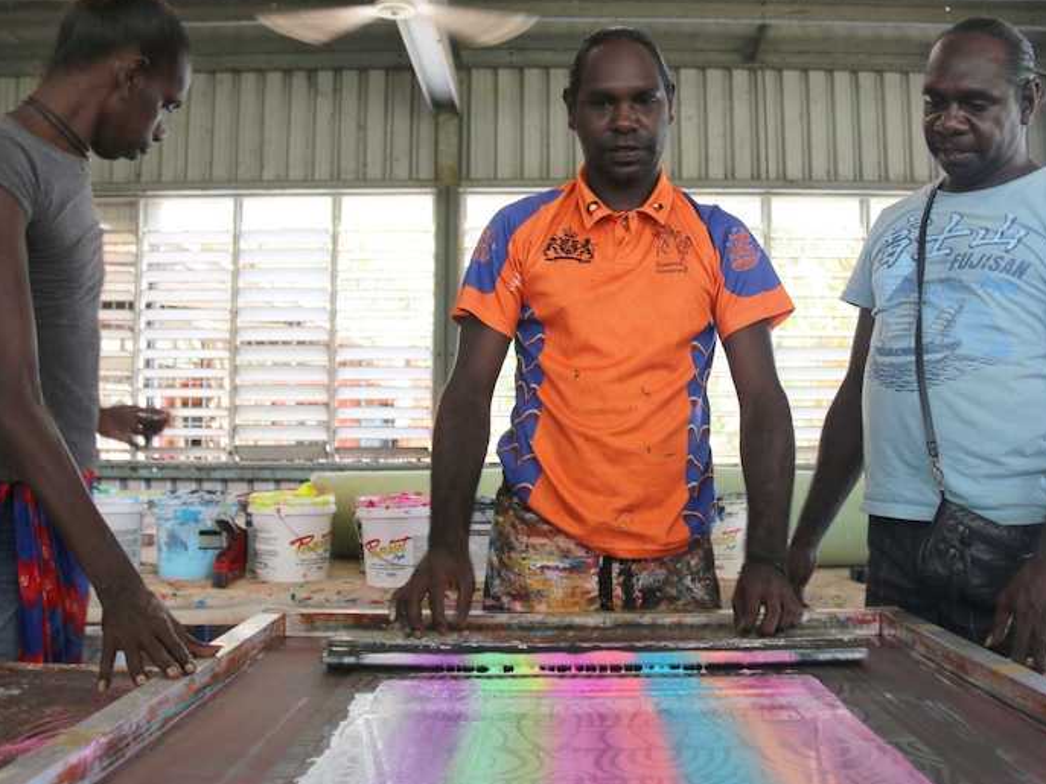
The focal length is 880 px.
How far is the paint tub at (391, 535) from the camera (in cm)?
274.6
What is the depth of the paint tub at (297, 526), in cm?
276.6
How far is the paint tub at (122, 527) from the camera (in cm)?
273.0
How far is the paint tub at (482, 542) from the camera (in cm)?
278.5
